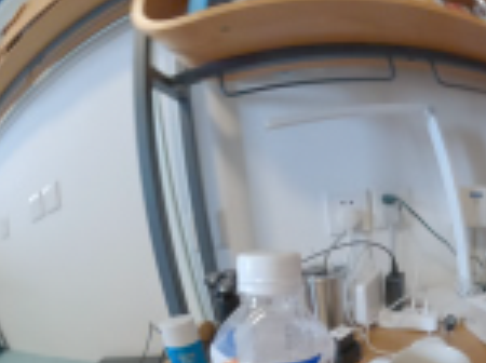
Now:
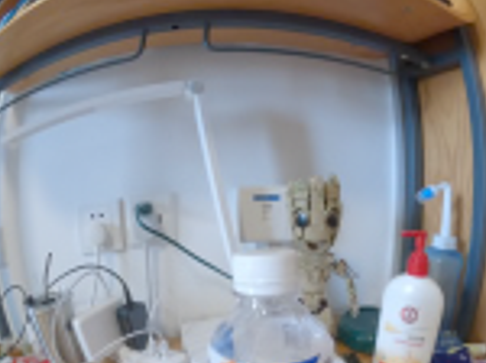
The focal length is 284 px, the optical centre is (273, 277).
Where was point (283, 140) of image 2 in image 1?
[472, 151]
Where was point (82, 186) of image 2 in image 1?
[329, 177]
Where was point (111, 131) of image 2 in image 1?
[350, 132]
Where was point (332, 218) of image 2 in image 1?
out of view
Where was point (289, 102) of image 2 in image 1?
[470, 121]
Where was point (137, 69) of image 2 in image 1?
[357, 82]
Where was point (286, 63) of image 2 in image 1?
[461, 89]
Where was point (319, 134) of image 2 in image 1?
out of view
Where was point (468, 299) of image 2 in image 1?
out of view
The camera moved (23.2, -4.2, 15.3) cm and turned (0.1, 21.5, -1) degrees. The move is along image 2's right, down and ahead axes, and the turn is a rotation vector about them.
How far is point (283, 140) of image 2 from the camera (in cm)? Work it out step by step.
Match in image 1: (472, 151)
Lens distortion: too large to triangulate
Estimated depth ≈ 44.1 cm
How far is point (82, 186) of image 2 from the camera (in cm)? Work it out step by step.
Match in image 1: (329, 177)
Lens distortion: too large to triangulate
Estimated depth ≈ 37.4 cm
